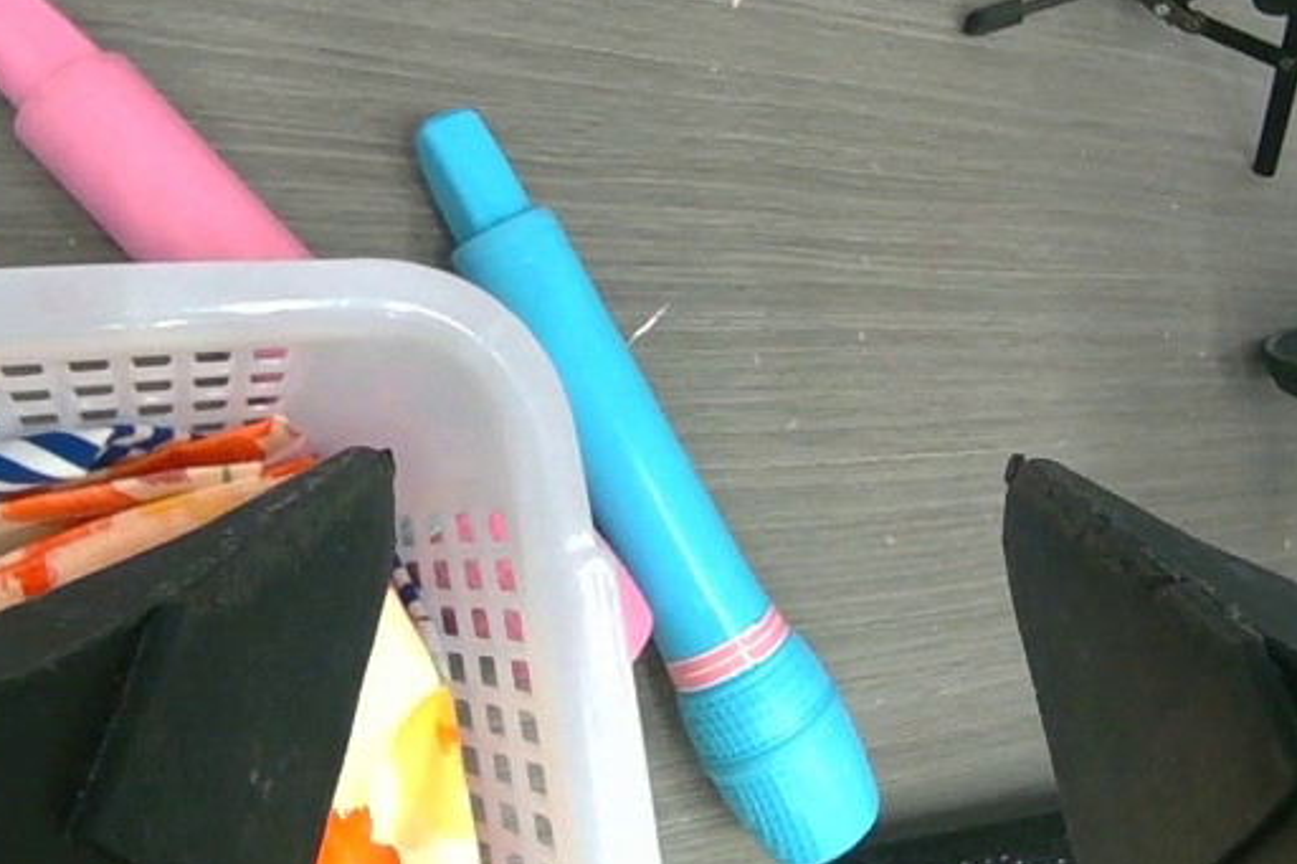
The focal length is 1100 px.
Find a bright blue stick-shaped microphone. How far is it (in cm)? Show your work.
Location: (763, 710)
Edge pixels: (462, 113), (834, 856)
Span in pixels = sqrt((834 - 462)^2 + (856 - 113)^2) = 831 px
Physical span ≈ 23.1 cm
Depth = focal length * physical span / span in pixels = 1100 * 23.1 / 831 = 30.6 cm
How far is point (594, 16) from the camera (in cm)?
35.2
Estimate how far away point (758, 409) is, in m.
0.359
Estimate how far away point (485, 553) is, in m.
0.227
